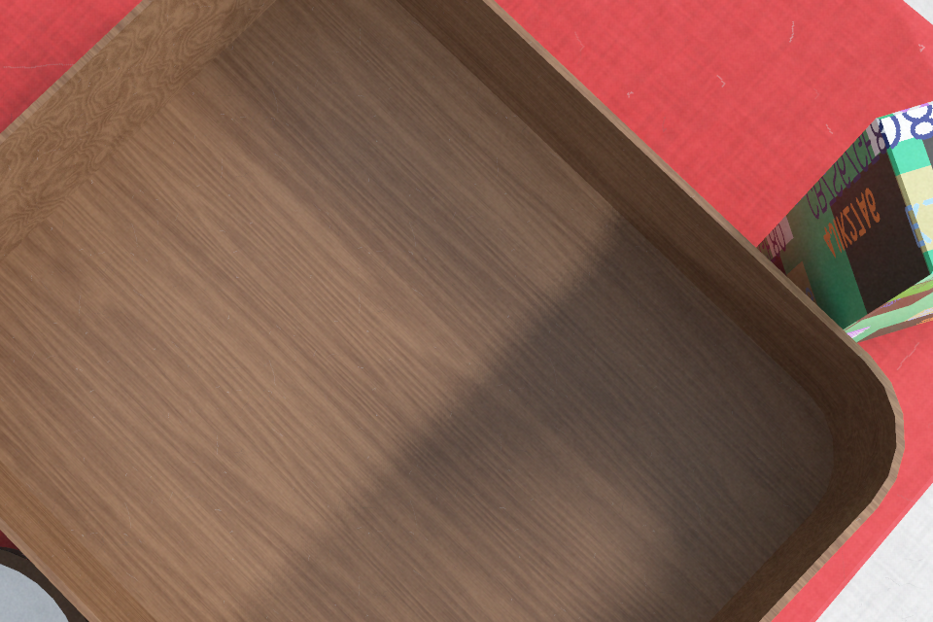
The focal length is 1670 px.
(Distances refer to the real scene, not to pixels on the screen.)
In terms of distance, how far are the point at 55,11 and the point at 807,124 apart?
26.2cm

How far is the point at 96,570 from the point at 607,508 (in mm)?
165

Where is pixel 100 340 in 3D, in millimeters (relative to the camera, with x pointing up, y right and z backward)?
(-10, -122, -555)

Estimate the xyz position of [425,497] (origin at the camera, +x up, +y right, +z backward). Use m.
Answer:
(-0.061, -0.014, -0.548)

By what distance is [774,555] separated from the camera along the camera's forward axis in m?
0.542

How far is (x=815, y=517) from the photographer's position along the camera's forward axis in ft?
1.749

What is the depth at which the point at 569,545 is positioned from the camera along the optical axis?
54.6 cm

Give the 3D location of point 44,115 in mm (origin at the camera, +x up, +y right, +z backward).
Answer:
(58, -125, -494)

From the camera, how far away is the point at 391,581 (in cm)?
54.4

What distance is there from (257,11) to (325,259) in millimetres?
88

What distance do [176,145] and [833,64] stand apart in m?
0.227

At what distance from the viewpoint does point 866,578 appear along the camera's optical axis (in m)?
1.172

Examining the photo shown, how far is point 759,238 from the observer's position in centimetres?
56.6

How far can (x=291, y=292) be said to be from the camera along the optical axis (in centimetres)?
55.8

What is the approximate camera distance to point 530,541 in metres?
0.546

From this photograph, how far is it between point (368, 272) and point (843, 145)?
6.62 inches

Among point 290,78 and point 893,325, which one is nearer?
point 893,325

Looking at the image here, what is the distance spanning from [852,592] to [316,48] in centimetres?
73.9

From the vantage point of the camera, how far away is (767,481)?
0.550 meters
